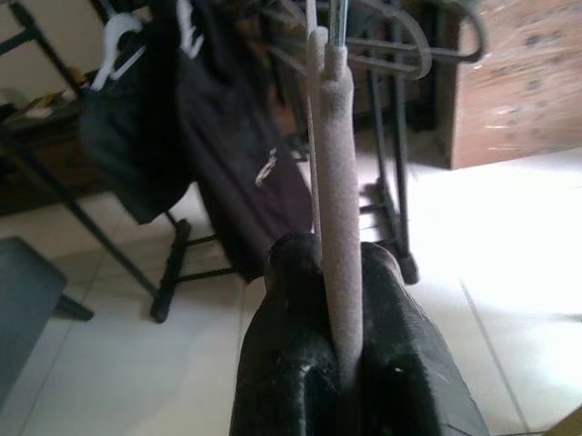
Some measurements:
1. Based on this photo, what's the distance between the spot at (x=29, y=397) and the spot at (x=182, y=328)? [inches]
16.1
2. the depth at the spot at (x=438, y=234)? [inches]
36.9
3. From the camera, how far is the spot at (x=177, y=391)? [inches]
32.1
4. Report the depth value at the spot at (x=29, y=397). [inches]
35.2
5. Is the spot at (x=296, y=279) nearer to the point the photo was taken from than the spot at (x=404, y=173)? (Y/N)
Y
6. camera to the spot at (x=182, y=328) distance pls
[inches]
36.4
